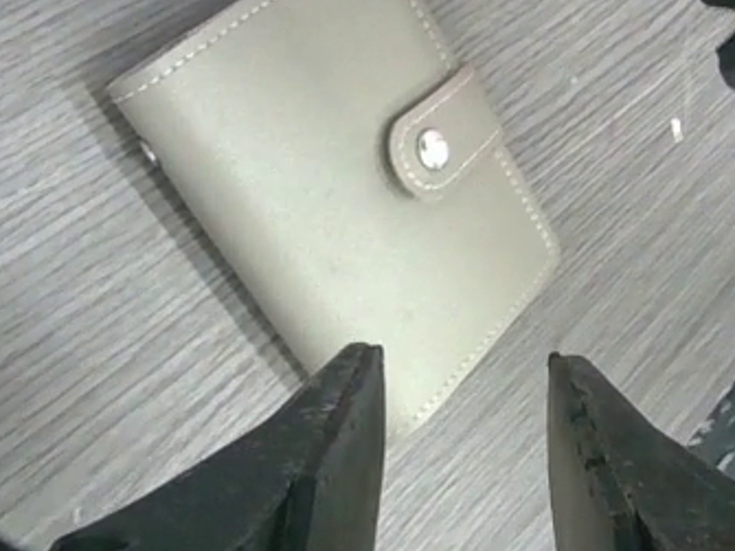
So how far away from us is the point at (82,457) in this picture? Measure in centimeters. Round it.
About 21 cm.
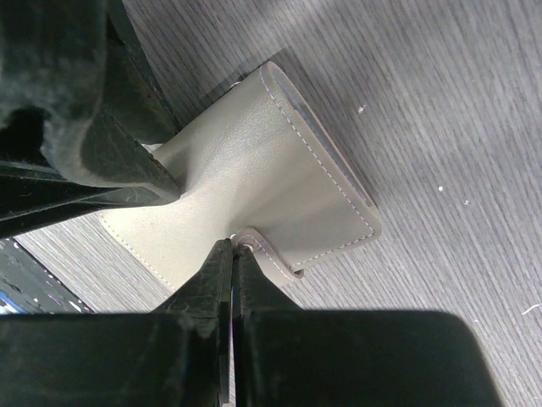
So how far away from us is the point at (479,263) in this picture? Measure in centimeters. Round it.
About 16 cm.
